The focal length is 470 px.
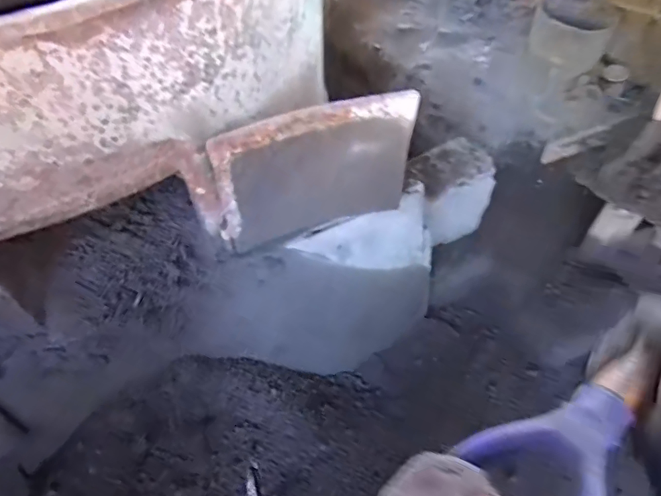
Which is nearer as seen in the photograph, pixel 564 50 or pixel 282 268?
pixel 282 268

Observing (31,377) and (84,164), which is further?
(31,377)

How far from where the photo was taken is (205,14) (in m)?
0.69

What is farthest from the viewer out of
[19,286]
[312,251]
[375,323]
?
[375,323]

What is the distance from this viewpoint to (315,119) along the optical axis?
2.864 ft

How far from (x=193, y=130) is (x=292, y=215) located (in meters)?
0.33

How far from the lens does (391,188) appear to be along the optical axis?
1.06 m

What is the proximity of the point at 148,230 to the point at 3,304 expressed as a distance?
0.891 ft

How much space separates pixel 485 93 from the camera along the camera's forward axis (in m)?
1.95

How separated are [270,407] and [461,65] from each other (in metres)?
1.60

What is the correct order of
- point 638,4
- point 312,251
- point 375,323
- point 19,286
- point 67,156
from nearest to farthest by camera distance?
point 67,156 < point 19,286 < point 312,251 < point 375,323 < point 638,4

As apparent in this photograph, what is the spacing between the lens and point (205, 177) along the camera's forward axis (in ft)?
2.78

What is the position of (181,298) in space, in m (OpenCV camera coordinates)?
(-0.313, 0.105, 0.994)

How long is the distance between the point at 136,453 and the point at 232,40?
85.2cm

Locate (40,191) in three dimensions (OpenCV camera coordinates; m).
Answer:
(-0.423, -0.081, 0.691)

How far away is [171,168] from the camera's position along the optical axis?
2.618ft

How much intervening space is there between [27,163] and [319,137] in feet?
1.56

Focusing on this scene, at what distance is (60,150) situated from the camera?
2.186ft

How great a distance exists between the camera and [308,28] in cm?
98.9

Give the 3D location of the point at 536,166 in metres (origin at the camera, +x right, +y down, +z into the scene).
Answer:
(0.760, -0.299, 1.747)

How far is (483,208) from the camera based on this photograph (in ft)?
4.72

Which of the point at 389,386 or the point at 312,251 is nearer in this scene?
the point at 312,251

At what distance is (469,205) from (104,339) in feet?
3.36
